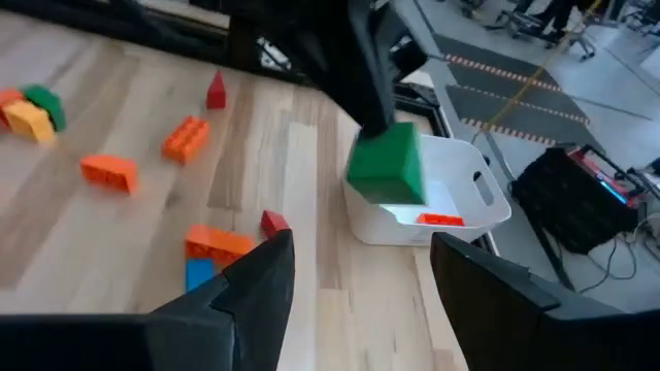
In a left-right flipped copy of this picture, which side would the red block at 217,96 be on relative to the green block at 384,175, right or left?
right
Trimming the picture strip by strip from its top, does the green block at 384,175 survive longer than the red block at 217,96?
yes
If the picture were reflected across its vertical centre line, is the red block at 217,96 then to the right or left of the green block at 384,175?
right
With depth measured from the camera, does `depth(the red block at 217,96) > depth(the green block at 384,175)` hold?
yes
